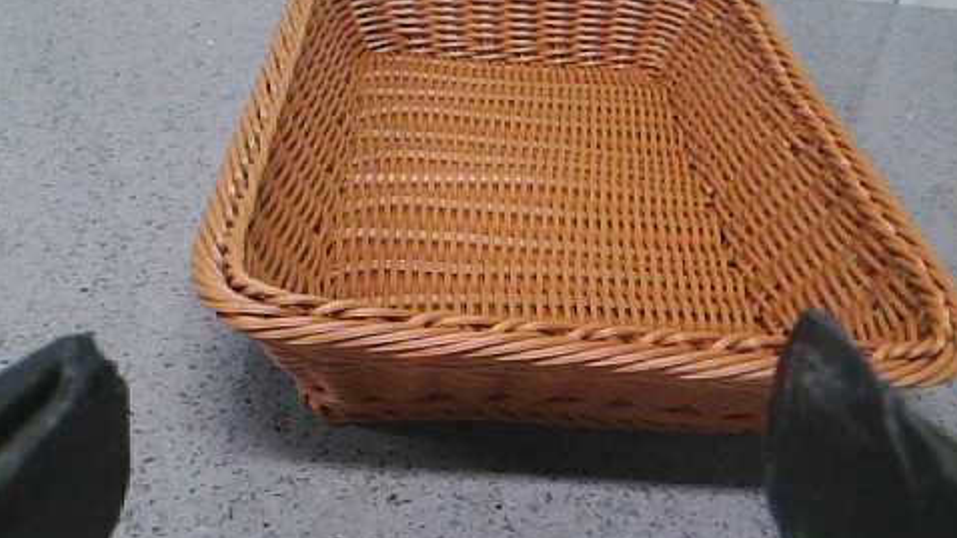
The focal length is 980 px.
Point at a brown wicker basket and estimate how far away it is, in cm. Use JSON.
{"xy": [541, 185], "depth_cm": 45.7}
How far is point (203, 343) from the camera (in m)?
0.357
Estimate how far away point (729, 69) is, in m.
0.502
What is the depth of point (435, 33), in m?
0.561
